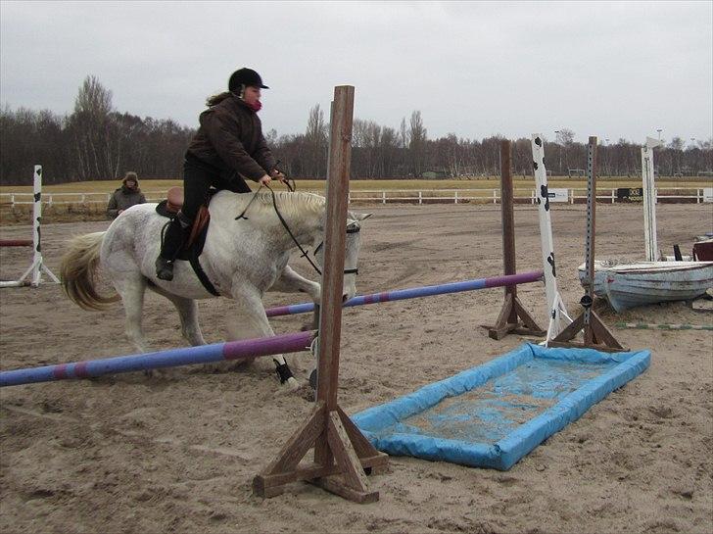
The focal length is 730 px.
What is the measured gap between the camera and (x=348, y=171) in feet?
12.8

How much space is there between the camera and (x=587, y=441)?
4.57m

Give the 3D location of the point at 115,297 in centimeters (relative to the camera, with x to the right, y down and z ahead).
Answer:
(-250, 31, 760)

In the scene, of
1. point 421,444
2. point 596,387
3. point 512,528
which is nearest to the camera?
point 512,528

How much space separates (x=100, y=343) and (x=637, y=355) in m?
5.54

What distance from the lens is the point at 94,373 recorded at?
4.17 meters

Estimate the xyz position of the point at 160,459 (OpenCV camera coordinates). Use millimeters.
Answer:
(-1159, 1133, 4328)

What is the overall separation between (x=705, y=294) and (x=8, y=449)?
8359 mm

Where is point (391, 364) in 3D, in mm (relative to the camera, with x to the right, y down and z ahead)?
(321, 896, 6773)

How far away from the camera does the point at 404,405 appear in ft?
16.7

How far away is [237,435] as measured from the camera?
475 cm

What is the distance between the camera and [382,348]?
749 centimetres

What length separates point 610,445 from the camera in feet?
14.8

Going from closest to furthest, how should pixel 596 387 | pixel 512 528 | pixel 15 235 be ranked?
pixel 512 528 < pixel 596 387 < pixel 15 235

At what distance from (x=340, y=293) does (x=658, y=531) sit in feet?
6.22

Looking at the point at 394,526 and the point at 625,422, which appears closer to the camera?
the point at 394,526

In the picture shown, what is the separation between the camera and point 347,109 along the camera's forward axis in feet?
12.5

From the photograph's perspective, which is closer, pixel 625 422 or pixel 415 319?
pixel 625 422

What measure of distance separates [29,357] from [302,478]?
15.3 ft

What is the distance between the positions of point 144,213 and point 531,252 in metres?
11.1

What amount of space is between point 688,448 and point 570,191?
118 feet

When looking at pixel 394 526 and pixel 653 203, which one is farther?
pixel 653 203

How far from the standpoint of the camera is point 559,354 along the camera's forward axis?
22.6 ft
